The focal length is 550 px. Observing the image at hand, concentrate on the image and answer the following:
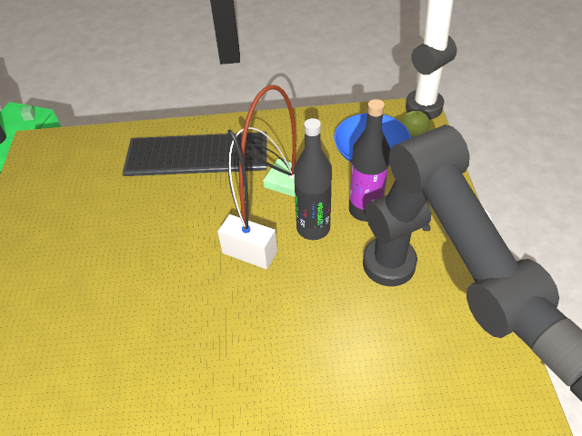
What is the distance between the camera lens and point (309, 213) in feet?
3.77

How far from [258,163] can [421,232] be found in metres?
0.42

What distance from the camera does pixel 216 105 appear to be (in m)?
2.57

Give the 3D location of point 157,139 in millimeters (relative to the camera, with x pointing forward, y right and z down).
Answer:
(1424, -346, -204)

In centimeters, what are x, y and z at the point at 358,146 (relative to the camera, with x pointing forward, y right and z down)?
(110.7, 13.5, -14.3)

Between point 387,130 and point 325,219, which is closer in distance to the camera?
point 325,219

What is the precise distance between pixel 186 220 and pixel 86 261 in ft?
0.78

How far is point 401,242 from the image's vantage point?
105.4cm

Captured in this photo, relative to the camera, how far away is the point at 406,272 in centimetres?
111.4

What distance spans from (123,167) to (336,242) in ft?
1.91

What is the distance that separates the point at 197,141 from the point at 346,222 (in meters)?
0.45

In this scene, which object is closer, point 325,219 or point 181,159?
point 325,219

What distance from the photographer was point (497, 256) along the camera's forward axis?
78.3 centimetres

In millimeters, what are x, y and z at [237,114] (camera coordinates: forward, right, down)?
(1501, -145, -282)

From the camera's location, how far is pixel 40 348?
1.07 m

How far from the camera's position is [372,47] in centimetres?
281.7

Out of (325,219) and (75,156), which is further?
(75,156)

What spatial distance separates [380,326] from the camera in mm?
1077

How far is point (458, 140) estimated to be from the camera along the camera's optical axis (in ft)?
2.76

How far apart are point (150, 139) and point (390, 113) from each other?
25.10 inches

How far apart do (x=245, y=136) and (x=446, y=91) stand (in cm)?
178.6
